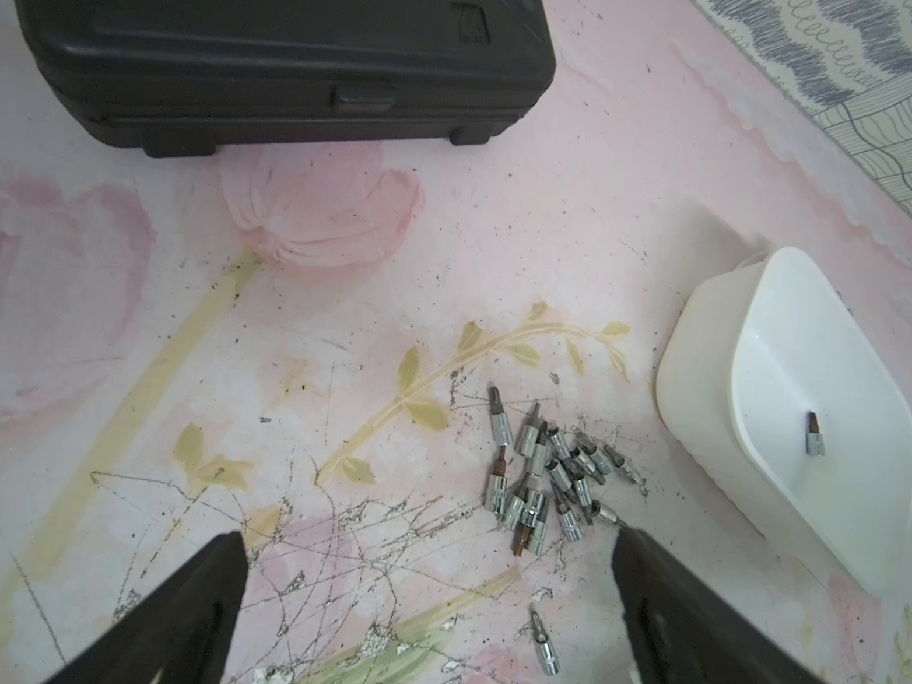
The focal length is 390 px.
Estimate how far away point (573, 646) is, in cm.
25.4
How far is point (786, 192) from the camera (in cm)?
42.1
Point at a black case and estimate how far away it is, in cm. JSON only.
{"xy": [178, 73], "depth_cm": 14.3}
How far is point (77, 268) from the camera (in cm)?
17.2
